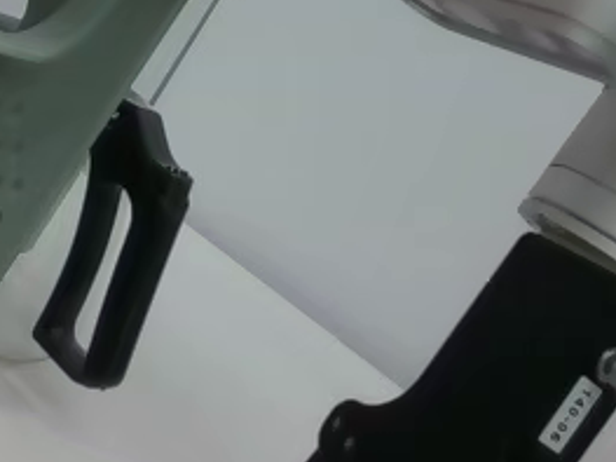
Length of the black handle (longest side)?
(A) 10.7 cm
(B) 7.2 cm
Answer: A
